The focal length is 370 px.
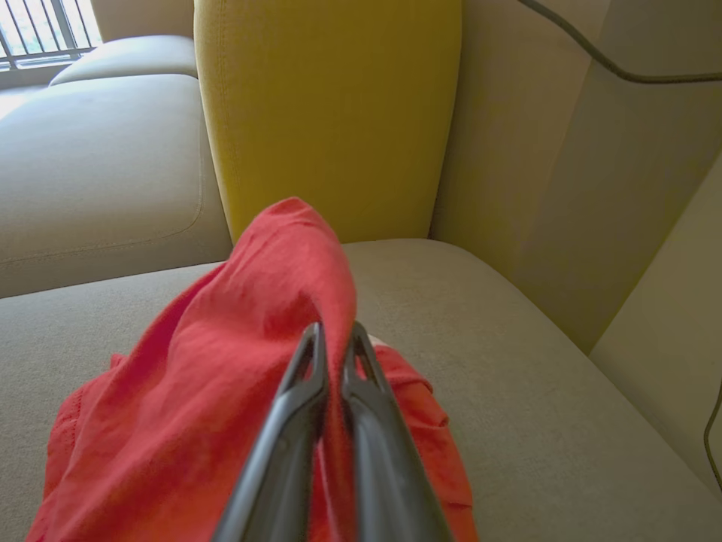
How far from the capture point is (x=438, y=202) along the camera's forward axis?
561 mm

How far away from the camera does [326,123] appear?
441 mm

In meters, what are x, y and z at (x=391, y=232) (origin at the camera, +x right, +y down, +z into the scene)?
(0.042, -0.053, 0.541)

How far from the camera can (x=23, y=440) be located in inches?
8.27

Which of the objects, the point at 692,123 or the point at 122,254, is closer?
the point at 692,123

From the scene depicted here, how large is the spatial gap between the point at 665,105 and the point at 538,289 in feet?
0.658

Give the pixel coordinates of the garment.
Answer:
[223, 391]

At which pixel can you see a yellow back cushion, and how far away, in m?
(328, 113), 0.435 m

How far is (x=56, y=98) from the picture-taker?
1008 mm

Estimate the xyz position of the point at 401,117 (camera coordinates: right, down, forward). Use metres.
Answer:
(0.046, -0.178, 0.451)

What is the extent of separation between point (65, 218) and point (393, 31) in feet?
1.590

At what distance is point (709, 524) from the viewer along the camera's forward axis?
0.218 meters

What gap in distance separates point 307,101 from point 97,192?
14.84 inches

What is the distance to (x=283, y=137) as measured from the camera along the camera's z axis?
1.461 ft

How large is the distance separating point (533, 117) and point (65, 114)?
3.452 ft

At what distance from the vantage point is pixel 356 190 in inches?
19.40

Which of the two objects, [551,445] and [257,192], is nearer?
[551,445]

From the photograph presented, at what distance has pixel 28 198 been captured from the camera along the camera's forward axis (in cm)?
52.1

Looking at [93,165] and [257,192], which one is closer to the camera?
[257,192]
